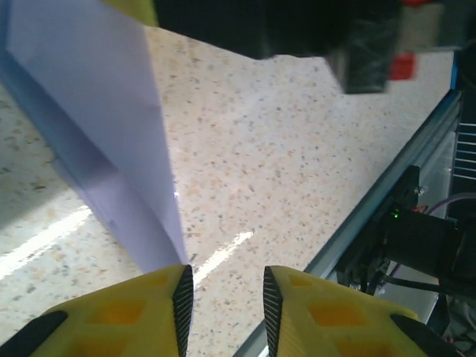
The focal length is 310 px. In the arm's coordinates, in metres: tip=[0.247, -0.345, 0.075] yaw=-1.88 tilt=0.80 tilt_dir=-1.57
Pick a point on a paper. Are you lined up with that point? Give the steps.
Paper: pixel (70, 57)
Going straight down, the gripper lands at: (129, 218)
Offset right in the picture ≈ -0.018 m
Offset up in the picture ≈ 0.067 m
Picture right, in the arm's axes = (cos(yaw), sin(yaw)) = (cos(-1.88), sin(-1.88)) = (-0.304, -0.953)
Picture up, in the arm's axes = (-sin(yaw), cos(yaw)) = (0.953, -0.304)
Move = offset right × picture right + offset up × picture up = -0.018 × (-0.304, -0.953) + 0.067 × (0.953, -0.304) = (0.069, -0.003) m
Goal = tip + move = (0.247, -0.345) + (0.069, -0.003) = (0.316, -0.348) m
Distance to move = √(0.069² + (-0.003)²) = 0.069 m
Lined up (within 0.02 m)? 0.069 ≥ 0.02, so no
